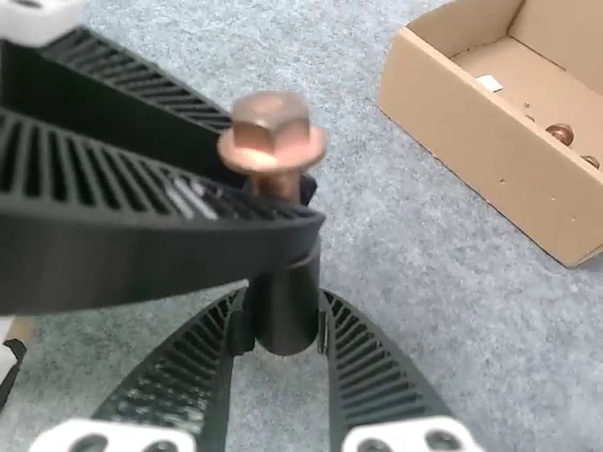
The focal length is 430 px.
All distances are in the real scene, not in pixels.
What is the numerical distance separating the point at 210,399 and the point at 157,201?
0.044m

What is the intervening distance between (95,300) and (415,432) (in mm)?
57

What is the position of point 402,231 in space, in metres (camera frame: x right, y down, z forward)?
(0.069, 0.007, 0.281)

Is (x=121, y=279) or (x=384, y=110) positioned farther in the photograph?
(x=384, y=110)

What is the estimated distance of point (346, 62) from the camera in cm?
36.7

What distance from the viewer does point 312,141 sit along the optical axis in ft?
0.317

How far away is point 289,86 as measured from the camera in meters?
0.342

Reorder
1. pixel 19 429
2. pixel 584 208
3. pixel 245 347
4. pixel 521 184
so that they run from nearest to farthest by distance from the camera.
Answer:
1. pixel 245 347
2. pixel 19 429
3. pixel 584 208
4. pixel 521 184

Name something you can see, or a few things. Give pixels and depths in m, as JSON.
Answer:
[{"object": "black sleeve", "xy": [282, 306], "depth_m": 0.116}]

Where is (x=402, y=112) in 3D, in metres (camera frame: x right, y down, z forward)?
(0.079, -0.081, 0.321)

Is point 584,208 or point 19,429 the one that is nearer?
point 19,429

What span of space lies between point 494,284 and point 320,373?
0.405 ft

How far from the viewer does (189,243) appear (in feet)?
0.220

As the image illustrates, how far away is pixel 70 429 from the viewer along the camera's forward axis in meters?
0.072

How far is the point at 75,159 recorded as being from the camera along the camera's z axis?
0.067m

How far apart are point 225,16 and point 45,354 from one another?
1.002ft

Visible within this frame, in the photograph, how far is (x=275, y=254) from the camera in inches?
3.37

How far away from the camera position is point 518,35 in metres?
0.408
